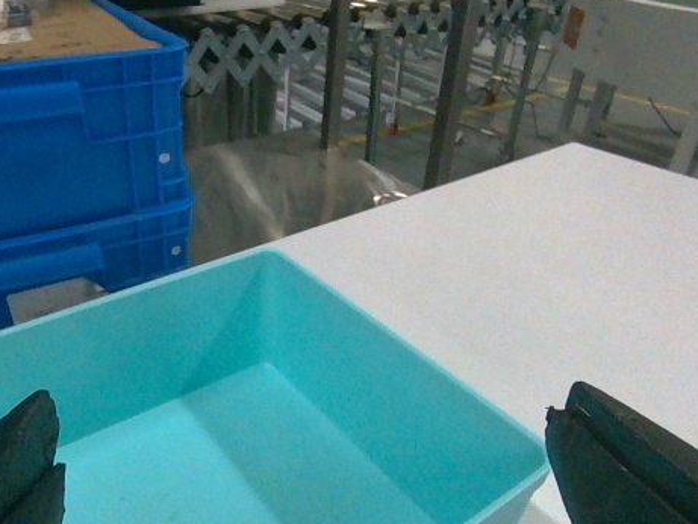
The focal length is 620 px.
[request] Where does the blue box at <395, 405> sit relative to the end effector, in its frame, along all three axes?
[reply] Right: 2.9 in, down: 7.3 in, forward: 7.5 in
